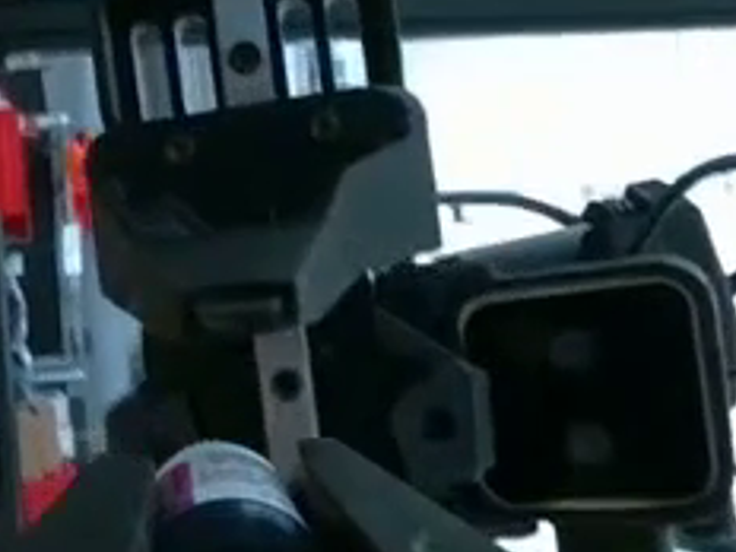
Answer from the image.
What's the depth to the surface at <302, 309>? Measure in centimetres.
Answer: approx. 16.8 cm
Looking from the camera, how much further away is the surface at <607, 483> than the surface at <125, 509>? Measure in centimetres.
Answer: approx. 12.8 cm
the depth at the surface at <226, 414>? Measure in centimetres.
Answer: approx. 18.6 cm
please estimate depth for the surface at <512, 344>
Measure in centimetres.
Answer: approx. 21.6 cm
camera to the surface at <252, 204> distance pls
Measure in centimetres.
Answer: approx. 17.3 cm
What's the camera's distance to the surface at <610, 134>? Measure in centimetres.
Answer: approx. 339.7 cm
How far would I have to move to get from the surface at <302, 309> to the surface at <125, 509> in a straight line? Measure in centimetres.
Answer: approx. 8.7 cm
